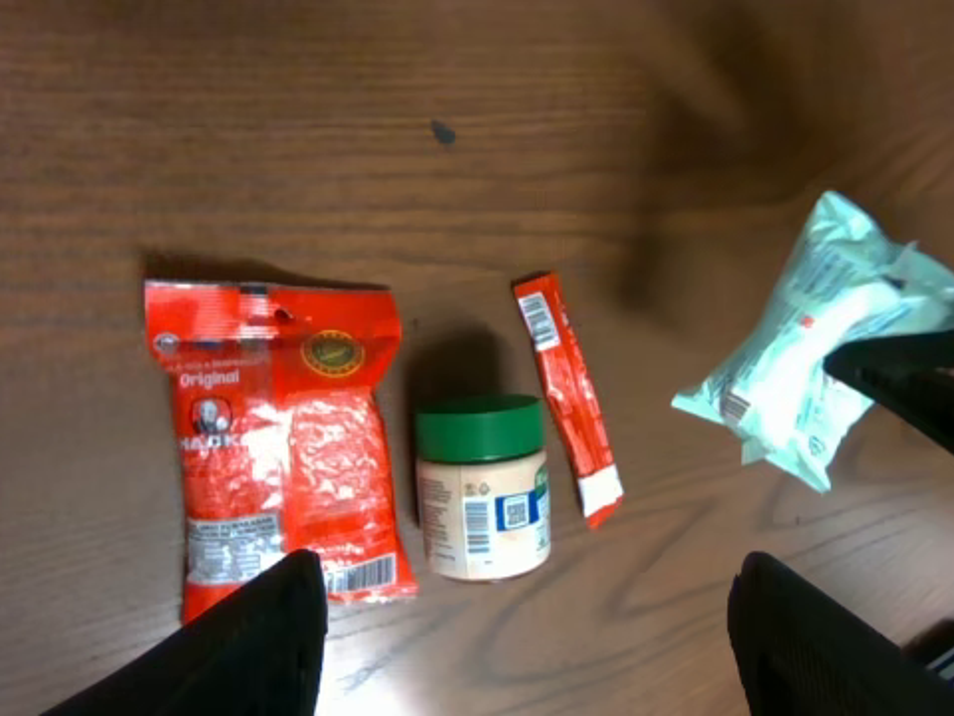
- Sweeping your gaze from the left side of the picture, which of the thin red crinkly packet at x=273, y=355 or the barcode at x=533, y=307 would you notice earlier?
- The thin red crinkly packet.
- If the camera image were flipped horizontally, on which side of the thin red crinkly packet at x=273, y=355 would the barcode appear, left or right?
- Left.
